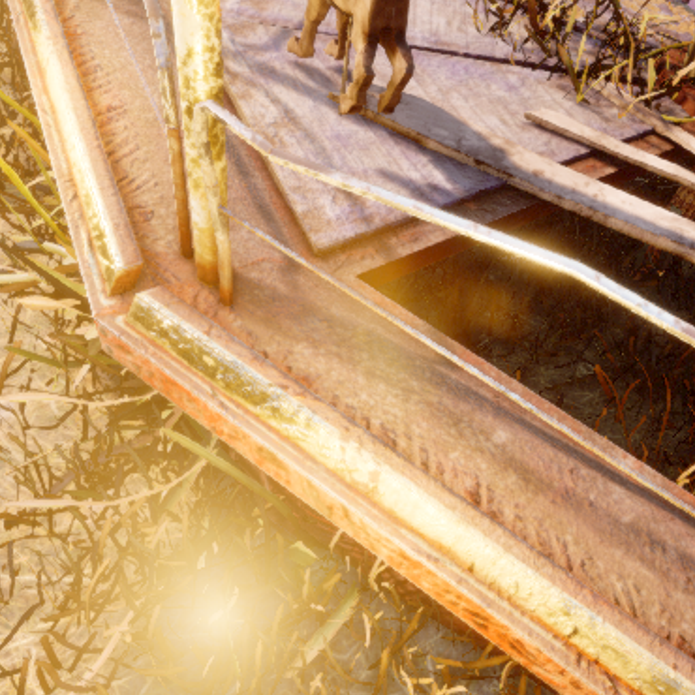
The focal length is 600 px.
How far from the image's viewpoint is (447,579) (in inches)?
51.9

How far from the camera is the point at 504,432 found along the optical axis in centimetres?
163

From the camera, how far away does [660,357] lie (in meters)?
3.30

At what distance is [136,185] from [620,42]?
3304mm

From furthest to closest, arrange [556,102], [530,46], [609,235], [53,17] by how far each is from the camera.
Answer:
[609,235] → [530,46] → [556,102] → [53,17]

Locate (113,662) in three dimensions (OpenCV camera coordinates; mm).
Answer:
(-988, 1345, 2496)

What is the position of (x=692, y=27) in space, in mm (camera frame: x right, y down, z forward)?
(2399, -2179, 4291)

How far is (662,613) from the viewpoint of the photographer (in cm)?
132

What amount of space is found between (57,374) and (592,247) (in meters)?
3.88

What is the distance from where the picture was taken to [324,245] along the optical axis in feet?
7.19

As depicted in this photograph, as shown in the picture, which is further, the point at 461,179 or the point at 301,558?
the point at 461,179

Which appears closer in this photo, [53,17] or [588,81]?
[53,17]

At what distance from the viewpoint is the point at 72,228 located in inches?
76.4

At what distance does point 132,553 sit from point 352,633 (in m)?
1.05

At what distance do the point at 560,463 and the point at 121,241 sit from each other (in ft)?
4.51

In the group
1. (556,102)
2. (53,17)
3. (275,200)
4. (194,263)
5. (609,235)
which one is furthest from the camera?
(609,235)

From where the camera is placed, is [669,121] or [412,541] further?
[669,121]

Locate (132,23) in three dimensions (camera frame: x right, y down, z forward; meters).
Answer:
(-0.88, -1.32, 2.84)

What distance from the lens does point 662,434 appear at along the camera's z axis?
3.08 metres

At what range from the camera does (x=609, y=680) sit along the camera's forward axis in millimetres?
1195

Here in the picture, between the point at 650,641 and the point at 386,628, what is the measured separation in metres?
1.53

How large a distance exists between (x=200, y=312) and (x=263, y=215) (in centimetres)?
67

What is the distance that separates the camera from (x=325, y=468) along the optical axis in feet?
4.86
